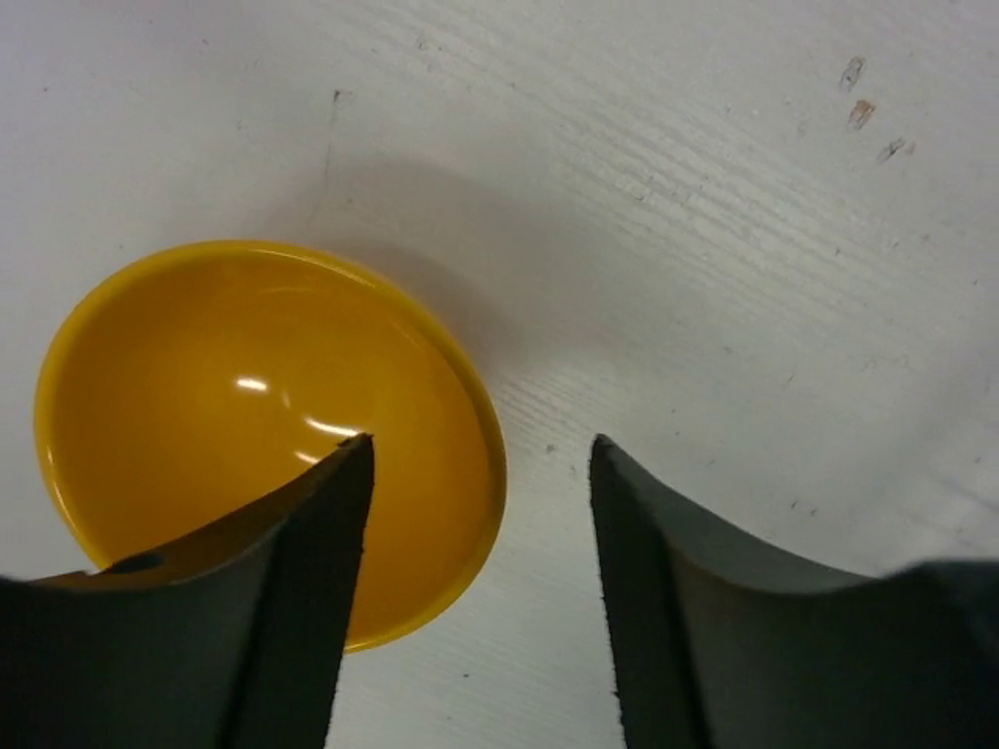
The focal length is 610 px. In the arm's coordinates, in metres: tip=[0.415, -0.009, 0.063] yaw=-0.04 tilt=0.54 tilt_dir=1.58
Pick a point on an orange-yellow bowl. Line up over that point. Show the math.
Orange-yellow bowl: at (220, 362)
Spot straight below the gripper: (475, 478)
Error right in the picture ≈ -0.077 m
Error up in the picture ≈ 0.019 m
Picture right, in the arm's axes = (cos(yaw), sin(yaw)) = (cos(-0.04), sin(-0.04)) = (0.999, -0.040)
Picture up, in the arm's axes = (-sin(yaw), cos(yaw)) = (0.040, 0.999)
Move = error right × picture right + error up × picture up = -0.077 × (0.999, -0.040) + 0.019 × (0.040, 0.999) = (-0.076, 0.022) m
Target = tip + move = (0.415, -0.009) + (-0.076, 0.022) = (0.339, 0.013) m
Distance to move = √((-0.076)² + 0.022²) = 0.079 m
Lined up before moving (within 0.02 m)? 0.079 ≥ 0.02, so no
